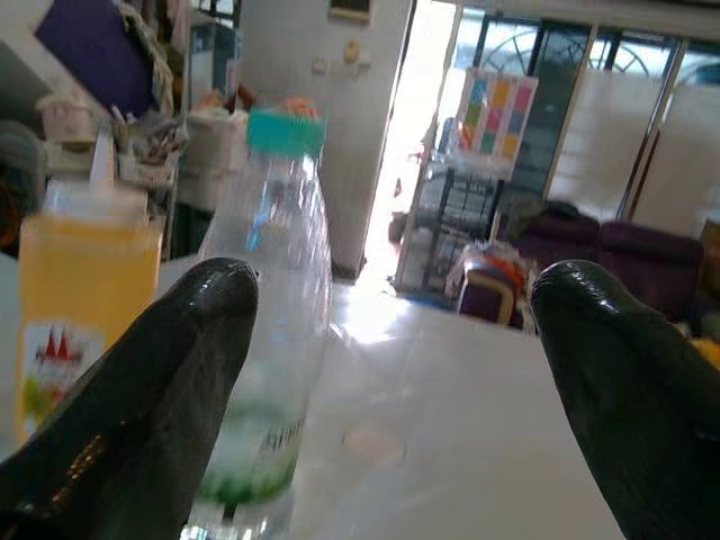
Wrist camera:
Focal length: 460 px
Along the camera's viewing axis, the spot at (215,219) is 18.9 cm out.
The camera is separated from the spot at (153,313) by 7.3 cm.
From where the picture was taken, the spot at (91,188) is about 18.6 cm away.
